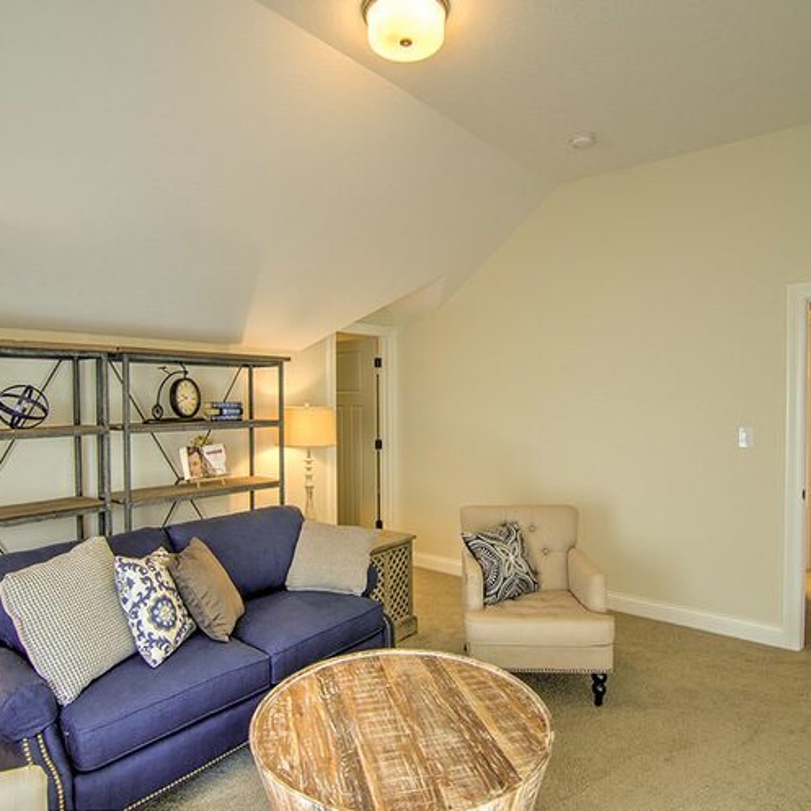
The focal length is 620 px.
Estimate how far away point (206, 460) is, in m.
3.605
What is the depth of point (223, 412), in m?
3.691
